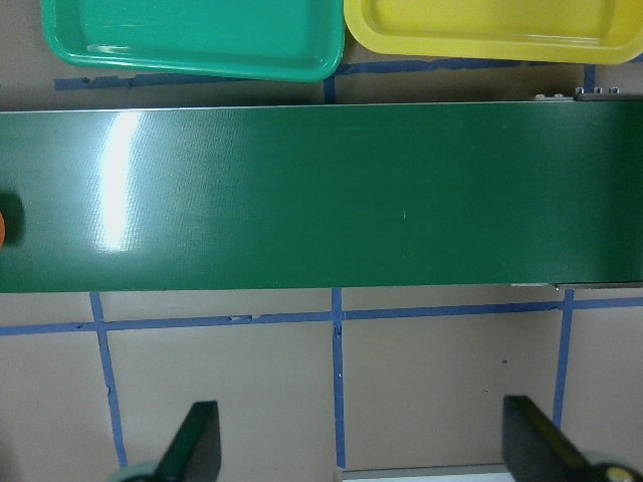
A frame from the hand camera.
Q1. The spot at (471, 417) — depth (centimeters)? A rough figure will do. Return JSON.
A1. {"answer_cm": 52}

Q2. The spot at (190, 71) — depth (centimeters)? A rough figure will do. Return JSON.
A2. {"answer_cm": 40}

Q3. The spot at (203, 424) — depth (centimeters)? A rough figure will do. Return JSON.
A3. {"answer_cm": 13}

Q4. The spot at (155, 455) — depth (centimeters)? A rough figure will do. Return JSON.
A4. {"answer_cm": 53}

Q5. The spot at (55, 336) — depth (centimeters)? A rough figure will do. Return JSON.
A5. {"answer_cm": 49}

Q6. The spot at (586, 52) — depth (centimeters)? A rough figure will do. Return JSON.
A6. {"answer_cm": 39}

